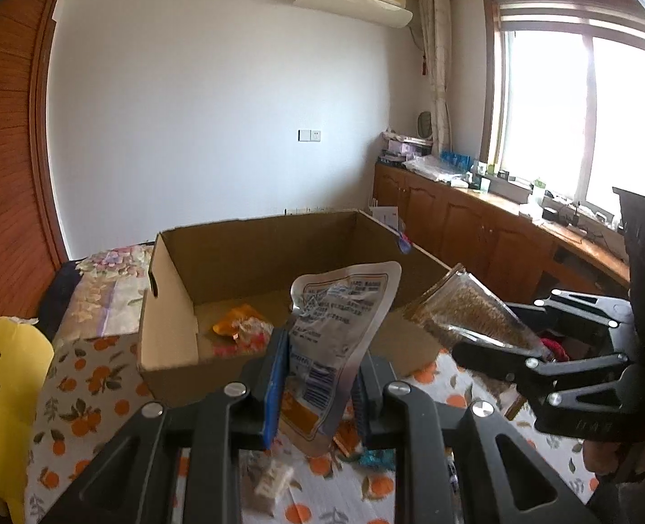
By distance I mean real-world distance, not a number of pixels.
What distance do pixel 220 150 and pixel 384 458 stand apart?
74.22 inches

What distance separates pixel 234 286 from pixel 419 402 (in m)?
0.368

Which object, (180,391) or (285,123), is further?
(285,123)

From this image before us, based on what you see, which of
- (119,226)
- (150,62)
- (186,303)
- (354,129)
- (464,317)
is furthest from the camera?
(354,129)

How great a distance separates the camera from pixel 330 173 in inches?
81.71

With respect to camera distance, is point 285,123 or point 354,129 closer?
point 285,123

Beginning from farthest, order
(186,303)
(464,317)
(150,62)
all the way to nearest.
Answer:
(150,62)
(186,303)
(464,317)

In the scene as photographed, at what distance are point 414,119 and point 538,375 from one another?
249.4 cm

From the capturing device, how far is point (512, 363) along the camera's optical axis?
112mm

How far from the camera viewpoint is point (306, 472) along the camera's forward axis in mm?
195

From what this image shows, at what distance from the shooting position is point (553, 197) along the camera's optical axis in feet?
3.894

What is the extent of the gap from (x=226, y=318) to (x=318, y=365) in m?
0.284

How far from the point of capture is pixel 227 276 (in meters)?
0.390

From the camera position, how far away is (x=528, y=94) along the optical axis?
124.6cm

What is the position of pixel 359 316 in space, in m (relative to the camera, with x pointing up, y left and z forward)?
(-0.020, -0.014, 0.102)

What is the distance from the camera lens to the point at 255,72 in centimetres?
149.4

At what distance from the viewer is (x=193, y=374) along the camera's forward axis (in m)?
0.155

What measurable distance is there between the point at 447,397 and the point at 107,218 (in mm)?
2107

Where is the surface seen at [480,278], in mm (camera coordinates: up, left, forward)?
(-91, -906, 1416)

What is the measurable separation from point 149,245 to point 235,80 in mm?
1203

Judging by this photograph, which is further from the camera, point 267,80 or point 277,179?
point 277,179

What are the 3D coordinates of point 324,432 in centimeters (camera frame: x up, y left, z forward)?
(-6.5, -0.1, 9.2)

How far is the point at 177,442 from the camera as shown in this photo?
5.9 cm
